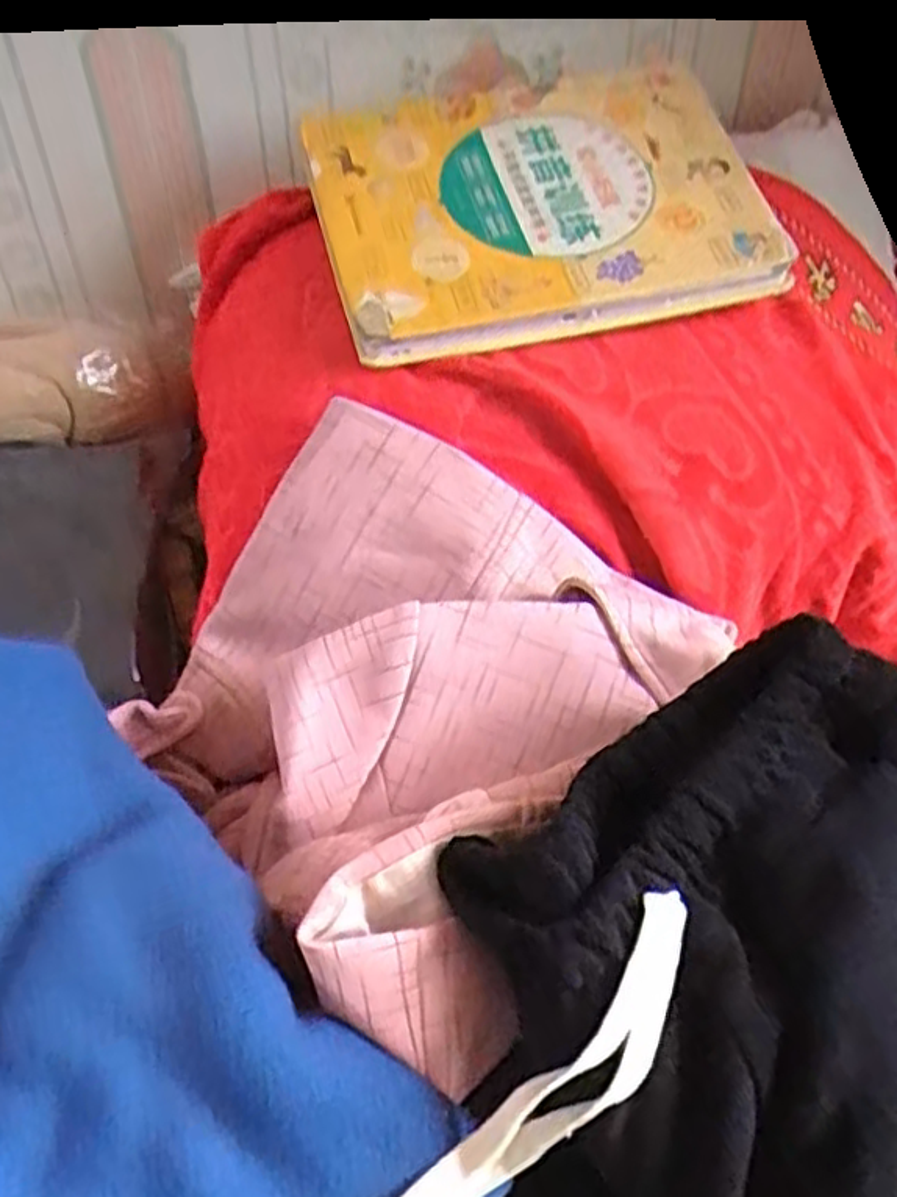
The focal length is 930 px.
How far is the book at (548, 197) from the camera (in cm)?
61.7
